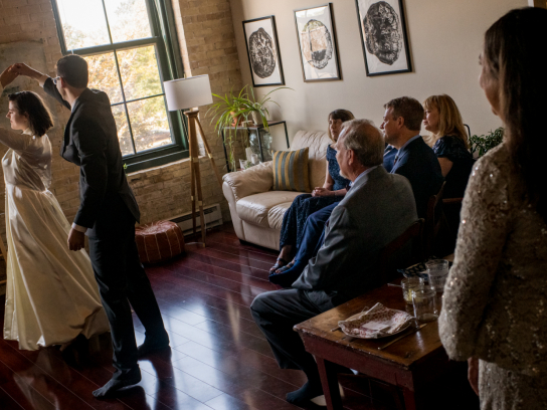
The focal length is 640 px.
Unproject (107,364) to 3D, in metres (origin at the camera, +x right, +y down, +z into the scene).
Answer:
(-1.04, 1.00, 4.02)

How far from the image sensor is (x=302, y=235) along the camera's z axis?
183 inches

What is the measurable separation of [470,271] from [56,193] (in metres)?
5.31

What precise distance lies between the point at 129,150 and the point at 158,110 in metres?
0.55

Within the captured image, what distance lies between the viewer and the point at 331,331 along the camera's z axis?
7.72ft

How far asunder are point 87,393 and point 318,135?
11.0 ft

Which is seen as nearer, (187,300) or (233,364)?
(233,364)

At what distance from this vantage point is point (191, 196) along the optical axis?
6.59m

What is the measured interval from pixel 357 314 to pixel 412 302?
0.22 metres

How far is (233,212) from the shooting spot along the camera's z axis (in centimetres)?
619

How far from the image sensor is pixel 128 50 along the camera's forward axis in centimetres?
677

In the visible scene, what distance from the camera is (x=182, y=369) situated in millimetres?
3761

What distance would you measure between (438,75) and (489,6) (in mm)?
683

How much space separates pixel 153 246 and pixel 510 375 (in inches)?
188

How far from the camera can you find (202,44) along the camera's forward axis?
6.95m

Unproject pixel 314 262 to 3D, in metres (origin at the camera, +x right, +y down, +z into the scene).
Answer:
(0.18, 0.25, 2.80)

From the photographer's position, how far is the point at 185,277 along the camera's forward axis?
5.49 m

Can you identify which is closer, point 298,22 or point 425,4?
point 425,4

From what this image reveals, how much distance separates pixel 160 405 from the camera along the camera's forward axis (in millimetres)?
3371

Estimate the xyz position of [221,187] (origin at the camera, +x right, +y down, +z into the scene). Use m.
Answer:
(-0.58, -0.20, 7.18)

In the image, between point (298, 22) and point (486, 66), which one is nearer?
point (486, 66)

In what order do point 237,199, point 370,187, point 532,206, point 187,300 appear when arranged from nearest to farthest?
point 532,206, point 370,187, point 187,300, point 237,199

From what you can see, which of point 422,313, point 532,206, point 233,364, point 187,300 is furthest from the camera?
point 187,300
